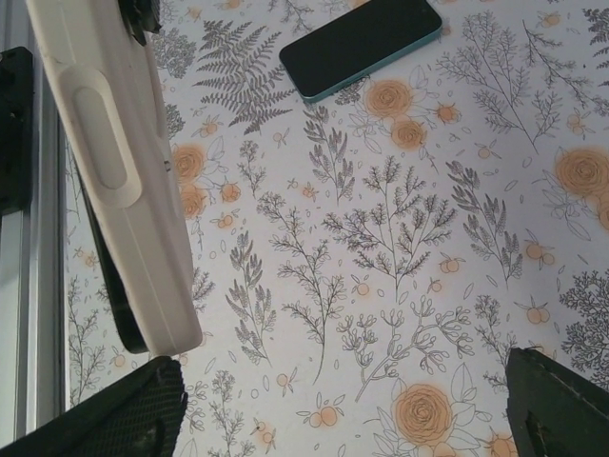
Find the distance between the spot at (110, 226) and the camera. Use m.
0.086 m
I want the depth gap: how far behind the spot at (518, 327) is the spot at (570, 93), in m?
0.047 m
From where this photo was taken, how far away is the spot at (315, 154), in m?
0.359 m
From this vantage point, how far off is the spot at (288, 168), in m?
0.361 m
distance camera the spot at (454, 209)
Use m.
0.314 m
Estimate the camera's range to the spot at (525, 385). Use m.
0.086 m
